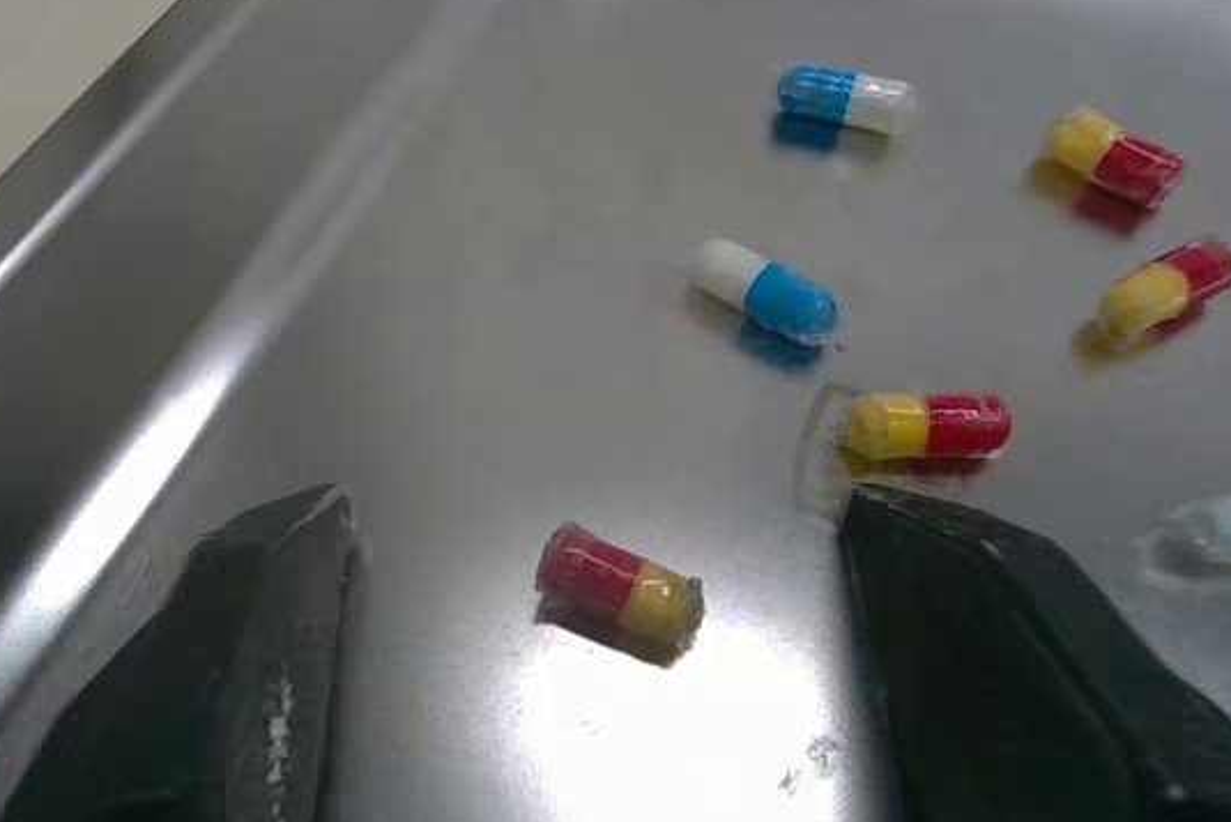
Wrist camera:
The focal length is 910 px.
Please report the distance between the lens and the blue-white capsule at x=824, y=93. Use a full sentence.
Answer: The blue-white capsule at x=824, y=93 sits 14 cm from the camera.
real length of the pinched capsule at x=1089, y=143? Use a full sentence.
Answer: The estimate for the length of the pinched capsule at x=1089, y=143 is 2 cm.
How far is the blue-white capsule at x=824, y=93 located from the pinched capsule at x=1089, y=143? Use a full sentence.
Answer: The vector from the blue-white capsule at x=824, y=93 to the pinched capsule at x=1089, y=143 has a length of 4 cm.
